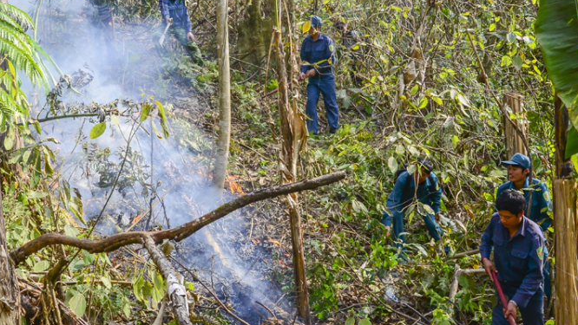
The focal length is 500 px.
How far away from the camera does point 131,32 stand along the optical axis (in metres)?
9.39

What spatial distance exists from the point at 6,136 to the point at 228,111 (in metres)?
2.68

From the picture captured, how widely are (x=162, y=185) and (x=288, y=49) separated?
106 inches

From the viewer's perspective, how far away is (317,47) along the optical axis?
7559 mm

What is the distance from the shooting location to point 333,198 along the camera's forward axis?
22.9 feet

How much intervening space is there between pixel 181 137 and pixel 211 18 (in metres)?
4.30

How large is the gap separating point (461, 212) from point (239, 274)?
10.1 feet

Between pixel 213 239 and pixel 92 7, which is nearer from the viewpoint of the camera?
pixel 213 239

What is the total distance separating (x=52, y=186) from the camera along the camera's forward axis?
464 centimetres

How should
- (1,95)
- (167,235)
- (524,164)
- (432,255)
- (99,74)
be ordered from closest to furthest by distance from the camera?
(167,235)
(1,95)
(524,164)
(432,255)
(99,74)

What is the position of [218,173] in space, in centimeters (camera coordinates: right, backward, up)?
(-87, -609, -14)

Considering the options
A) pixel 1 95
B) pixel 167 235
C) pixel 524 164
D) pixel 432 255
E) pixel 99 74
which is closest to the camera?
pixel 167 235

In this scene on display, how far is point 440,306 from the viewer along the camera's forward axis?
4.38 meters

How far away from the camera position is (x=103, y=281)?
3136 millimetres

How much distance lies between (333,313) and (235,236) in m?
1.62

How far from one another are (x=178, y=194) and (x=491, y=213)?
3706mm

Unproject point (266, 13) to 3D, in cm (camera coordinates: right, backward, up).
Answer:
(-43, -965, 289)

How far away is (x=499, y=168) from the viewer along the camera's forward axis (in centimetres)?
688

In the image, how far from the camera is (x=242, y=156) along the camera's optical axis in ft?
24.3

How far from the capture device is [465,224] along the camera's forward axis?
6.12 meters

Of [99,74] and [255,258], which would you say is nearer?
[255,258]

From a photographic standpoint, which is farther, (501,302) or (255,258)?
(255,258)

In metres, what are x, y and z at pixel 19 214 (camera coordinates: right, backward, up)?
(-2.07, -3.75, -0.40)
